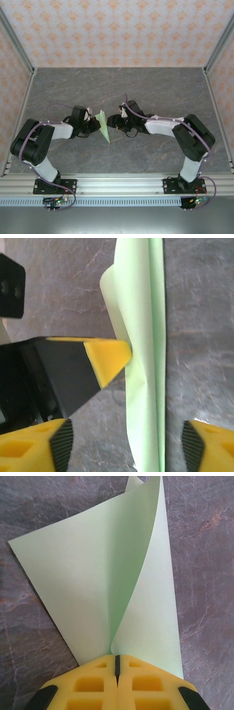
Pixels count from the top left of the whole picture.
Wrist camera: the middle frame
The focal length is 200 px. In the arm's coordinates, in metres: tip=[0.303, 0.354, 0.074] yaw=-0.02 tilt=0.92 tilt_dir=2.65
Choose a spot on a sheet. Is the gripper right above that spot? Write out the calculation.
Sheet: at (143, 323)
Where the gripper would land: (193, 402)
Gap right in the image ≈ -0.036 m
Gap up in the image ≈ 0.051 m
Image right, in the arm's axes = (cos(yaw), sin(yaw)) = (cos(-0.02), sin(-0.02)) = (1.000, -0.020)
Image up, in the arm's axes = (-sin(yaw), cos(yaw)) = (0.020, 1.000)
Move = gap right × image right + gap up × image up = -0.036 × (1.000, -0.020) + 0.051 × (0.020, 1.000) = (-0.035, 0.052) m
New position = tip + move = (0.303, 0.354) + (-0.035, 0.052) = (0.268, 0.406) m
Distance to move = √((-0.035)² + 0.052²) = 0.063 m
Lined up (within 0.02 m)? 0.063 ≥ 0.02, so no
